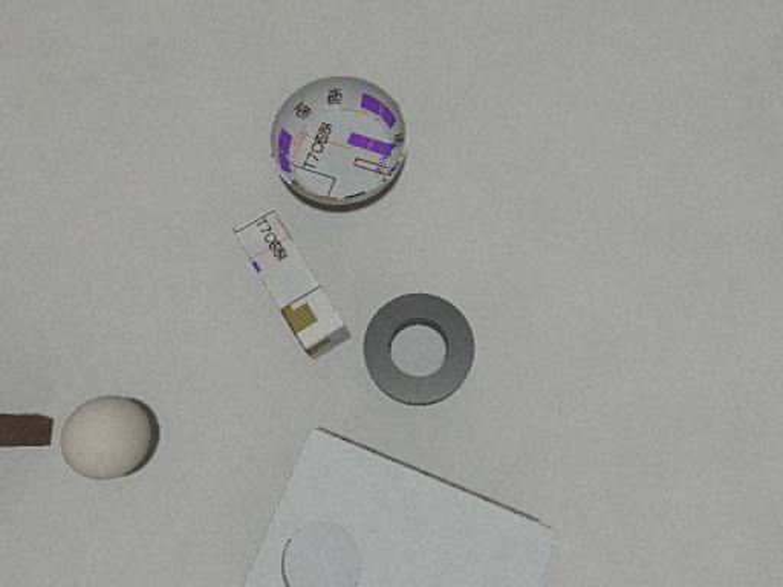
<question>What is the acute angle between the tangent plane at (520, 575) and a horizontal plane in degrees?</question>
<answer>0 deg</answer>
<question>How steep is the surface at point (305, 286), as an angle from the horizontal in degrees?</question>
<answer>0 deg</answer>
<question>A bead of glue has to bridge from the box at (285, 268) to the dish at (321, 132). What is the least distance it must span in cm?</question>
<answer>2 centimeters</answer>
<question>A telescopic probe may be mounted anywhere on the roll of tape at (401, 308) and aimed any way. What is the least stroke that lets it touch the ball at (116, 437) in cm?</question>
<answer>12 centimeters</answer>
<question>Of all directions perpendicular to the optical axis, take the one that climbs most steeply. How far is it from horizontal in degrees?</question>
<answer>15 deg</answer>
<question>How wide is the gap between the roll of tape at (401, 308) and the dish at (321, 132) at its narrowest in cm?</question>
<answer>6 centimeters</answer>
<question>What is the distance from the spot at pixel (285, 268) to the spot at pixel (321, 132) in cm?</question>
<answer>10 centimeters</answer>
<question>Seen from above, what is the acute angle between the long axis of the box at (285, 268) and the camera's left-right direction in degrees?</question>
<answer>58 deg</answer>
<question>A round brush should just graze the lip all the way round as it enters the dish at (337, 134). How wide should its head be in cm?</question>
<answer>8 centimeters</answer>
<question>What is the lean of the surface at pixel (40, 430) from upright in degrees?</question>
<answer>0 deg</answer>
